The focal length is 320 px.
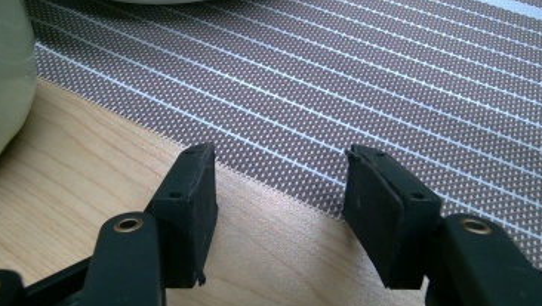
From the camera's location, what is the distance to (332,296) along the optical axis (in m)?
0.096

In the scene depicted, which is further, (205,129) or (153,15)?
(153,15)

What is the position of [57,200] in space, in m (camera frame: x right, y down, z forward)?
(-0.073, 0.016, 0.105)

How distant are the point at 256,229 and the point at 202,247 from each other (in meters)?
0.033

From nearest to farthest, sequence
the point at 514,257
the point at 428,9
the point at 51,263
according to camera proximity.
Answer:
the point at 514,257 → the point at 51,263 → the point at 428,9

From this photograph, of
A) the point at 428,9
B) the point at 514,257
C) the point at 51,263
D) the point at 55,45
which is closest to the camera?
the point at 514,257

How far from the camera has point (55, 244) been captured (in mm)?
97

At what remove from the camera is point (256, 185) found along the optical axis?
113mm

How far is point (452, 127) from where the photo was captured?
133 mm

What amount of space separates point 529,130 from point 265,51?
0.375ft

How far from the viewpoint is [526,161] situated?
5.00 inches

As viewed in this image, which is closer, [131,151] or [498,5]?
[131,151]

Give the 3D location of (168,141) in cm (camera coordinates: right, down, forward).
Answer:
(-3.9, -0.4, 12.0)

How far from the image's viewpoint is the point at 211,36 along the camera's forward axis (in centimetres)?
15.1

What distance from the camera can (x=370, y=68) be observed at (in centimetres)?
14.7

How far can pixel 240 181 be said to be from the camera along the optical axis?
113 millimetres

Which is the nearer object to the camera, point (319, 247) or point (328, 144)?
point (319, 247)

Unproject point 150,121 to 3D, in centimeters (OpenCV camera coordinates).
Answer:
(-4.7, -1.2, 12.4)

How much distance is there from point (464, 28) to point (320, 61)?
0.080m

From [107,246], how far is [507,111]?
0.515 feet

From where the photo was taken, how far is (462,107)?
139mm

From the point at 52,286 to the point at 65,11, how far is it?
14.7 cm

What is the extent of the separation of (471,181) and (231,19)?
0.411 ft
